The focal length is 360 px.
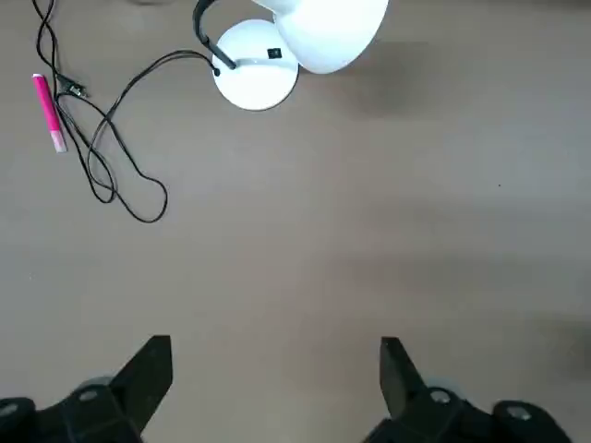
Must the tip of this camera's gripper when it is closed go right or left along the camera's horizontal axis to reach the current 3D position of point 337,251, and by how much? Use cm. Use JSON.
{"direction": "right", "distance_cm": 7.6}

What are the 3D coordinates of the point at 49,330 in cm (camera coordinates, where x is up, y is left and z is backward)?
(-19.5, 46.4, -66.4)

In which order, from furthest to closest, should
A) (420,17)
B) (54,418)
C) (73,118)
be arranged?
(73,118) → (420,17) → (54,418)

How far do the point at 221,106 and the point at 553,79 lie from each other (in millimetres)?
524

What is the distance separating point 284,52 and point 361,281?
39.0 cm

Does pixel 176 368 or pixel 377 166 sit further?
pixel 176 368

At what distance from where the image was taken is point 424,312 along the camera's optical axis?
607 millimetres

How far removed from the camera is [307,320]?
0.624 meters

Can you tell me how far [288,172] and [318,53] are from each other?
0.288 metres

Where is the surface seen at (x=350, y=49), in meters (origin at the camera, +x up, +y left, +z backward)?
(0.153, -0.046, -0.306)

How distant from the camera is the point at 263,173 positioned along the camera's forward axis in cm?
59.9

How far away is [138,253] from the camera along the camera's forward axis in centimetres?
63.3

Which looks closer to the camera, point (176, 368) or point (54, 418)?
point (54, 418)

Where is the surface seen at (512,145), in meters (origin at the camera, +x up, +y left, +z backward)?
(0.129, -0.341, -0.564)

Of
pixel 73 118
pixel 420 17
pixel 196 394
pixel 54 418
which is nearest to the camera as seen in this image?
pixel 54 418

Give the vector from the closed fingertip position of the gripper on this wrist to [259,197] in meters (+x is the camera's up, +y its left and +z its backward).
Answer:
(0.100, 0.054, -0.448)

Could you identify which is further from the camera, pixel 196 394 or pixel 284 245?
pixel 196 394

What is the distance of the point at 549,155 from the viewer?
0.562 m

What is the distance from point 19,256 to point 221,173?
409 mm

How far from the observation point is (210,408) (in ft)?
2.163

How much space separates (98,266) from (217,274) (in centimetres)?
22.0

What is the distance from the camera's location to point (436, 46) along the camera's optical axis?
1.822ft

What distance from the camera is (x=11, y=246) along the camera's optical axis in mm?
649

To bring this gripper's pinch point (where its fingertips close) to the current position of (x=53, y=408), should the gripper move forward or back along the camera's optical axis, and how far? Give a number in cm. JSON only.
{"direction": "back", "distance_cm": 5.7}

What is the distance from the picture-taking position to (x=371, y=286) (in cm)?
60.9

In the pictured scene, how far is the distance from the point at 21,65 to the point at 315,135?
514mm

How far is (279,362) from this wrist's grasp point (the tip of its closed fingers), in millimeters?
519
